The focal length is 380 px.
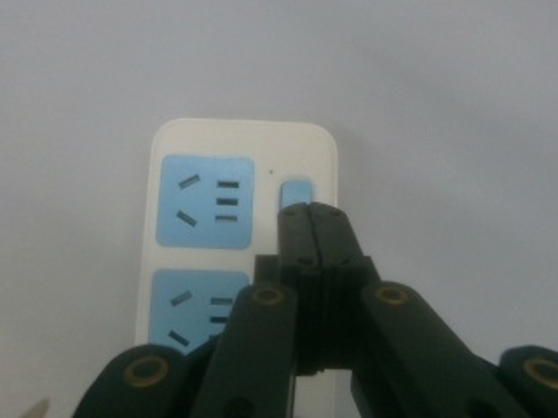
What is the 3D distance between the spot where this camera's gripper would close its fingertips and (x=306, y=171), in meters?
0.036

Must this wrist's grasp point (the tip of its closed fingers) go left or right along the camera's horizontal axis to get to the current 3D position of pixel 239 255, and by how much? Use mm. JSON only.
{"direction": "left", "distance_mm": 22}

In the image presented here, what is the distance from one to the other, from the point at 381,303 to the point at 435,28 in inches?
6.58

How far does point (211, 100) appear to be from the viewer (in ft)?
0.572

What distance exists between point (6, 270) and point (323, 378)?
13.9cm

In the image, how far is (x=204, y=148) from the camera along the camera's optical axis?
0.142m

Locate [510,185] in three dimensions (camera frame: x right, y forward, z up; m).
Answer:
(0.107, 0.176, 0.011)

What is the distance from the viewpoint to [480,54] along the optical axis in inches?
7.29

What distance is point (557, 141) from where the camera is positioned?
0.593 feet

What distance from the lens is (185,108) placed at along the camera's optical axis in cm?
17.3

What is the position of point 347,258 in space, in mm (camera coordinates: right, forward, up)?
(15, 82, -11)

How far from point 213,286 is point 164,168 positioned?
1.86 inches

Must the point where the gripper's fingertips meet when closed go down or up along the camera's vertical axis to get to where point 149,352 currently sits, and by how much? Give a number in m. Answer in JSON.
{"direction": "down", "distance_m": 0.017}

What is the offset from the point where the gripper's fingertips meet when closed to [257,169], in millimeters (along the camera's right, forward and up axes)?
(-16, 29, 21)

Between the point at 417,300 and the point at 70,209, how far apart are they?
0.150 meters

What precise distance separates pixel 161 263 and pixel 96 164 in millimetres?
64

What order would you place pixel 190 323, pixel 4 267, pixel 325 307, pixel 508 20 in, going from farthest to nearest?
pixel 508 20 > pixel 4 267 > pixel 190 323 > pixel 325 307

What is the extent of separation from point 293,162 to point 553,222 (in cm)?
12.8

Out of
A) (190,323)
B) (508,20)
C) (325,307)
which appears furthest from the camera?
(508,20)

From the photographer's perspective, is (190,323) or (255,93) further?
(255,93)

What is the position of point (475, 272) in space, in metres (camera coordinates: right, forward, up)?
(0.088, 0.170, -0.028)

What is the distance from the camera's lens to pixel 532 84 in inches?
7.27

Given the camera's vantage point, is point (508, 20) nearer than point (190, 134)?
No

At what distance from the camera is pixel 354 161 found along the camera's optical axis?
0.571ft

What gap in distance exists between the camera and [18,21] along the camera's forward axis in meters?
0.175

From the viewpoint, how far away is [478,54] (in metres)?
0.185
